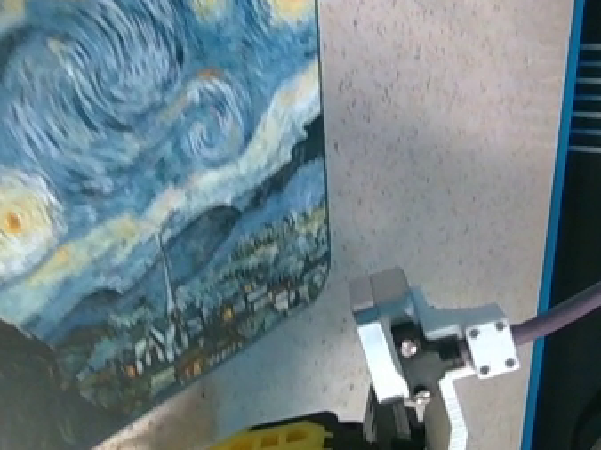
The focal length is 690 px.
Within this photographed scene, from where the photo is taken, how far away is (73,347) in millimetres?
161

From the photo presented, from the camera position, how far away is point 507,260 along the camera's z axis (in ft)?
1.981

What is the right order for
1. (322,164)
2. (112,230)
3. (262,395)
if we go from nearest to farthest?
(112,230)
(322,164)
(262,395)

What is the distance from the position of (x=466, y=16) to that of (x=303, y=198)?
312mm

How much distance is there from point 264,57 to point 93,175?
0.216 feet

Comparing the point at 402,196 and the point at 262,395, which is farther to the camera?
the point at 402,196

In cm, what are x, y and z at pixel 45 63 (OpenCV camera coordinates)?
(-5.4, -3.4, 14.3)

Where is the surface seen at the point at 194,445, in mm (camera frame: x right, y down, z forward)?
(-46, 96, 312)

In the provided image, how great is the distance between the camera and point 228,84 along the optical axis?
0.614ft

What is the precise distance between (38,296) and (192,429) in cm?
17.5

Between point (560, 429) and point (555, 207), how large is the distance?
9.18 inches

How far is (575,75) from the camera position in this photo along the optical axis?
0.723 meters

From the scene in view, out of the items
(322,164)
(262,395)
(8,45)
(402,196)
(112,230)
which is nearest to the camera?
(8,45)

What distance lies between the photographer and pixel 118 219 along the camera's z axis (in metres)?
0.165

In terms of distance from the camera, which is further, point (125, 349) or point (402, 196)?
point (402, 196)

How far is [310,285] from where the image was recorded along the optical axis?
0.234m

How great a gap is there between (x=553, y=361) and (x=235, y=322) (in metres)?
0.625

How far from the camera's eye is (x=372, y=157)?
0.400 meters

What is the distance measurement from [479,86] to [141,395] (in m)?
0.401

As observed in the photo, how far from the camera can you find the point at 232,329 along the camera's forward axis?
0.205 m

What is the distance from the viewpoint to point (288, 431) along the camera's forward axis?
0.970 ft

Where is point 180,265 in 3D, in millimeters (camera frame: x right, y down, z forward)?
(-31, 10, 184)

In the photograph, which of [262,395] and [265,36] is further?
[262,395]
